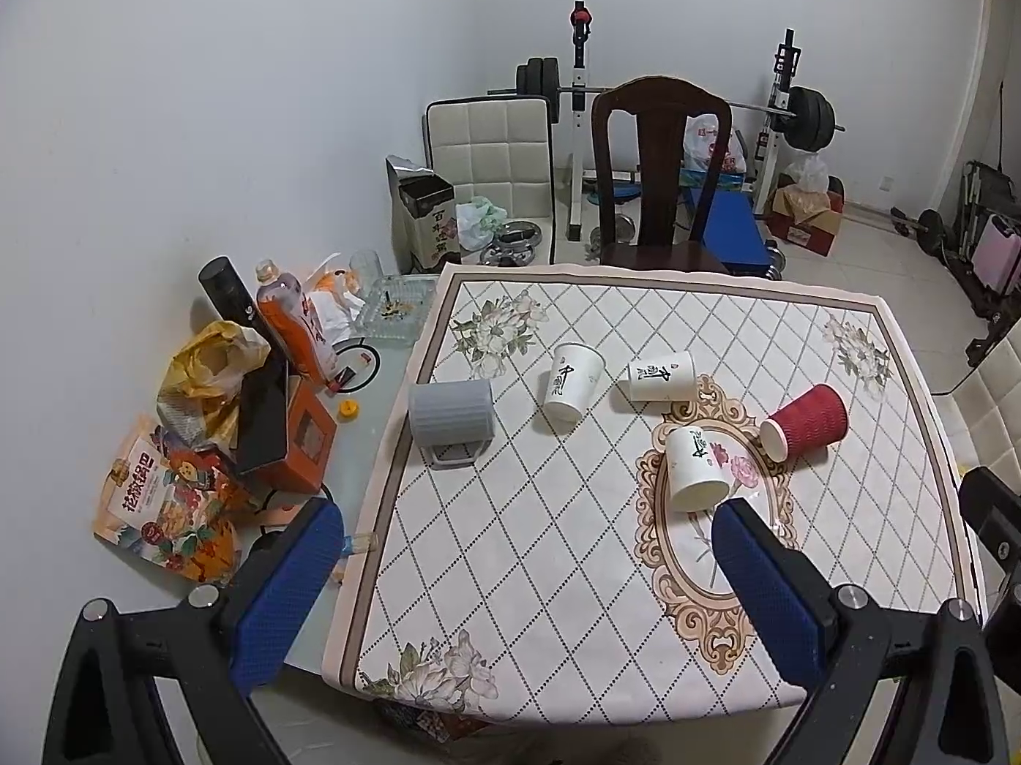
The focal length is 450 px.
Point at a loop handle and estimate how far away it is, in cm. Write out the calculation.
Position in the image: (457, 461)
Edges: (425, 459), (483, 452)
Size in pixels = sqrt((483 - 425)^2 + (459 - 452)^2) = 58 px
Actual size ≈ 8.1 cm
Distance from the camera = focal length * actual size / size in pixels = 450 * 8.1 / 58 = 62.8 cm
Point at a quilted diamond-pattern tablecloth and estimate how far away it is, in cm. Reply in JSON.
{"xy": [566, 569], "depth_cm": 48.7}
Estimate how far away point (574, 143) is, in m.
2.083
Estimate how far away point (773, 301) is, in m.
0.740
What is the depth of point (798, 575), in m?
0.076
